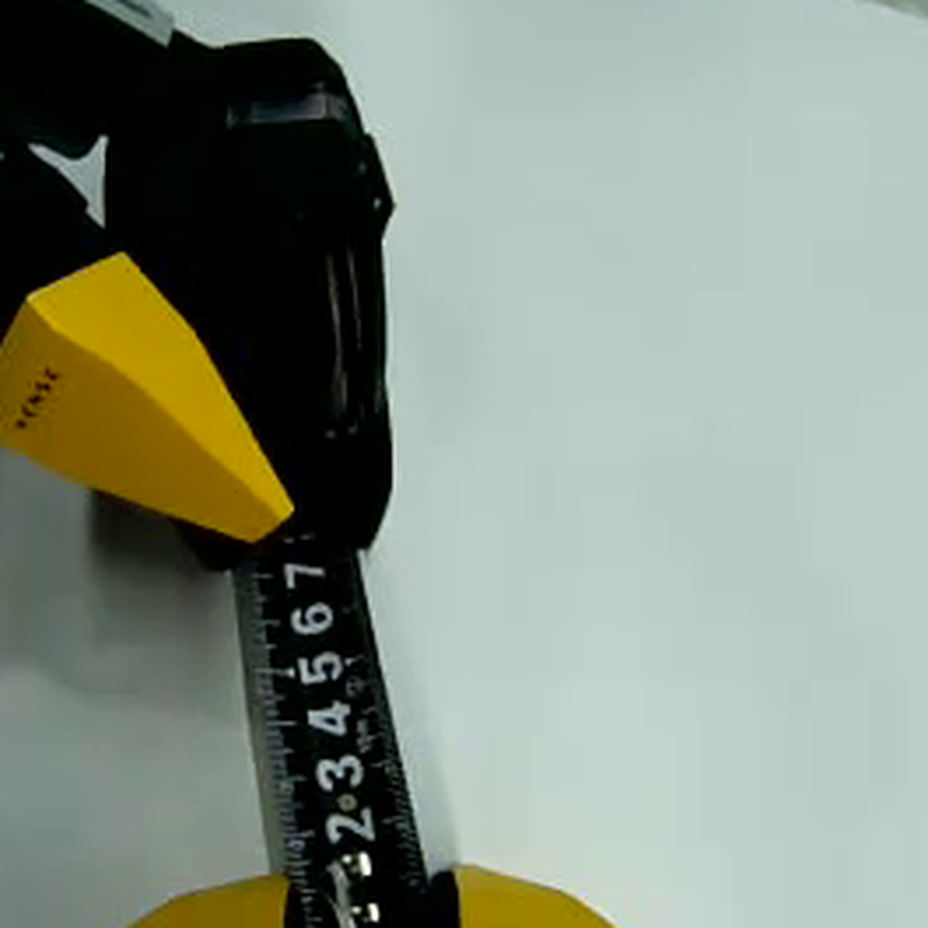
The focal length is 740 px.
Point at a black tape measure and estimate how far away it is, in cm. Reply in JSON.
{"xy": [337, 796], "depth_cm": 11.3}
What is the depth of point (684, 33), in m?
0.285
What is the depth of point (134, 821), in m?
0.132
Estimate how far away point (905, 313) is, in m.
0.197
